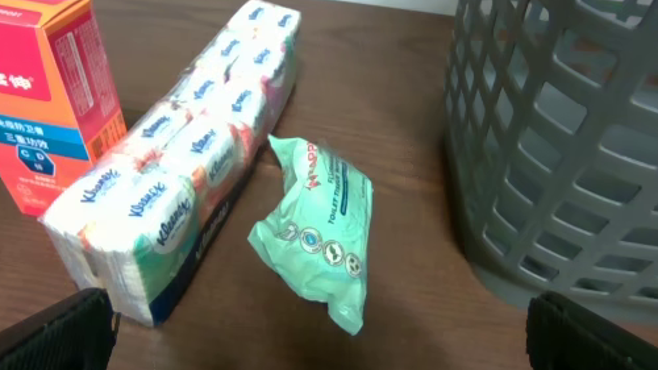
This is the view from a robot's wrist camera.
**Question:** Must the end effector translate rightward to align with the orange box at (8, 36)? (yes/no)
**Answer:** No.

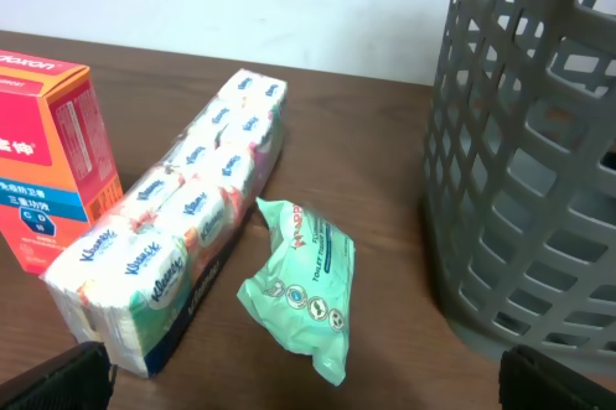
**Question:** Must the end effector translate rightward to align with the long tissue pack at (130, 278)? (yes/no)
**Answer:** No.

